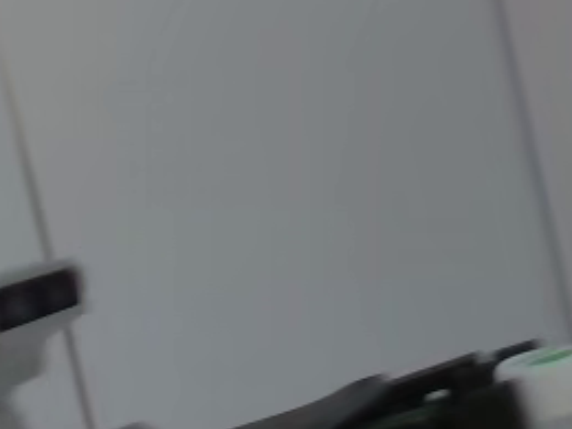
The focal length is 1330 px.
pixel (478, 36) camera distance - 96.2 centimetres.
3D distance between pixel (232, 243) and pixel (436, 100) - 18.3 centimetres.
pixel (368, 265) depth - 93.4 centimetres.
Euclidean pixel (75, 192)–pixel (368, 265) - 21.3 centimetres.
pixel (366, 111) camera depth - 93.2 centimetres.
Distance (pixel (366, 111), pixel (478, 36)) - 10.5 centimetres.
pixel (75, 192) distance to camera - 86.2 centimetres.
